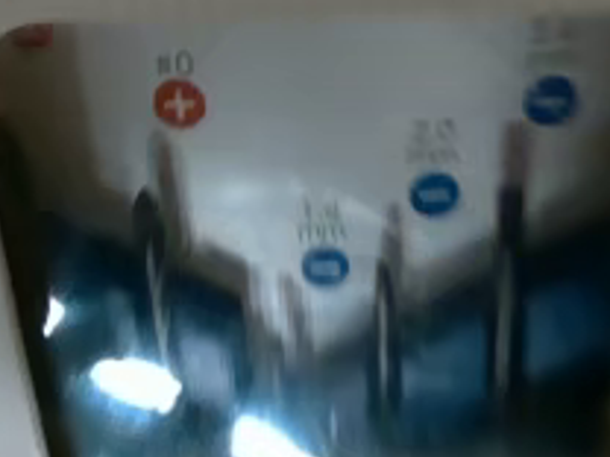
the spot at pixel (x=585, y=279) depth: 7.4 cm.
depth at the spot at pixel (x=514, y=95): 7.1 cm.
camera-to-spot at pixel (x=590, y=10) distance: 5.6 cm.
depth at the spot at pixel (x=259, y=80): 7.3 cm.
